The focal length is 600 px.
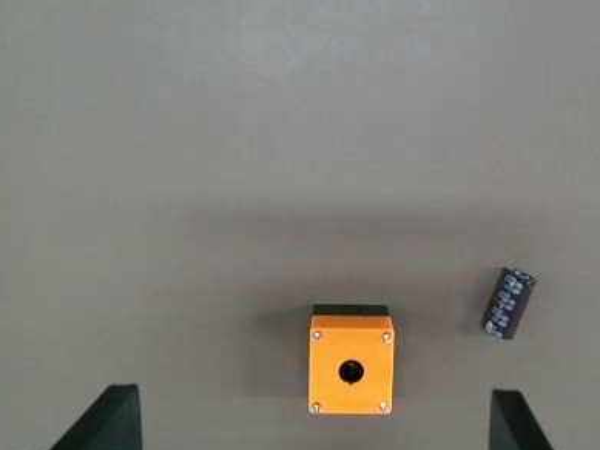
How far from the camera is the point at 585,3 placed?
497 mm

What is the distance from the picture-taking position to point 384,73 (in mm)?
522

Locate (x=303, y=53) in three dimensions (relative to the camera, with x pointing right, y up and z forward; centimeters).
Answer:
(0.3, 15.3, 52.3)

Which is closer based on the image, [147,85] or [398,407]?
[147,85]

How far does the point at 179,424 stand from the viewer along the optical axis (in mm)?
603

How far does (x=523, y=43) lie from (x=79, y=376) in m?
0.52

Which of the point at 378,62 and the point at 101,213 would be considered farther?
the point at 101,213

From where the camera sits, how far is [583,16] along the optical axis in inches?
19.67

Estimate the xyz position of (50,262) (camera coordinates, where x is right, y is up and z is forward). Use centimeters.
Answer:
(-22.8, -3.4, 57.7)

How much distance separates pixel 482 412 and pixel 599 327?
14.1 cm

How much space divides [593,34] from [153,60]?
39.3 cm

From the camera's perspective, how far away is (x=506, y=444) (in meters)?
0.13

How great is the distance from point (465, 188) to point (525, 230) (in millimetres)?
71

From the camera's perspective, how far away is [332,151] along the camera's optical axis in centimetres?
53.9

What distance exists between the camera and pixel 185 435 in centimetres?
60.5

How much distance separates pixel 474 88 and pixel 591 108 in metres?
0.11

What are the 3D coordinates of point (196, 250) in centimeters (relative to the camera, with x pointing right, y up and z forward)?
(-9.4, -2.3, 56.6)

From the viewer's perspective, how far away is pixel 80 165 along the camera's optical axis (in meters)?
0.56

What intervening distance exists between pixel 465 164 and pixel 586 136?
11.6 centimetres

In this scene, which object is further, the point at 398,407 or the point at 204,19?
the point at 398,407

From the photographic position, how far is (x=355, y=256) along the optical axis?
558mm
